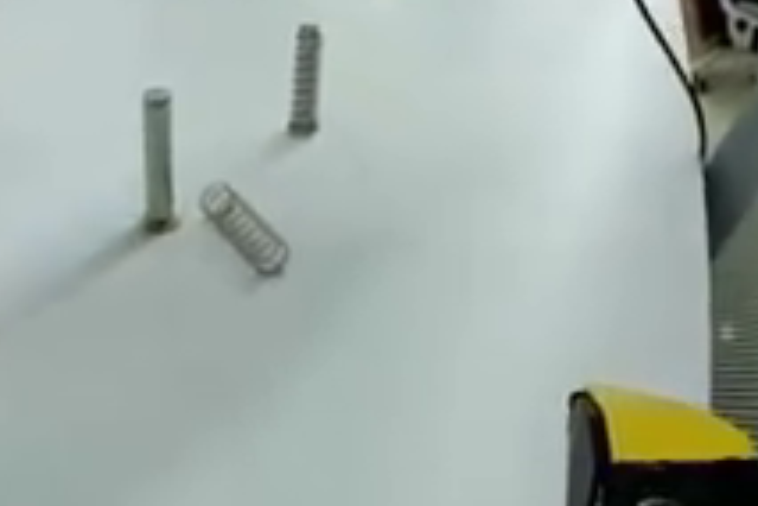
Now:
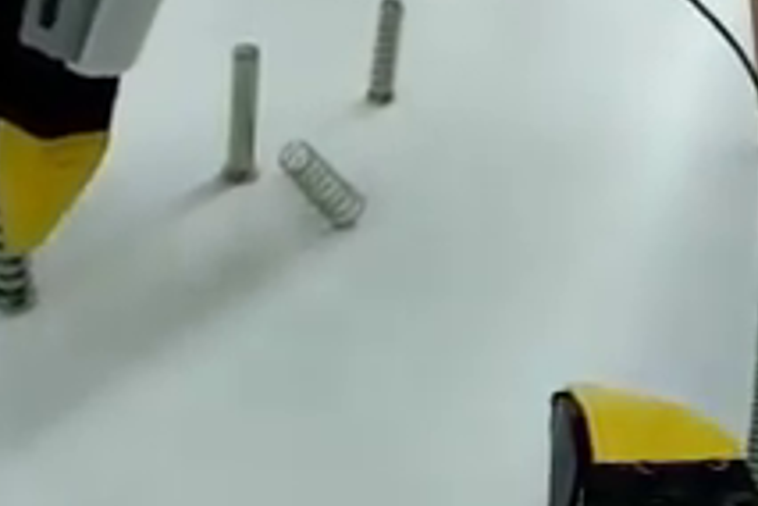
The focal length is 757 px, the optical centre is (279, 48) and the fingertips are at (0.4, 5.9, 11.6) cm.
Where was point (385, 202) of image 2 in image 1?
[310, 240]
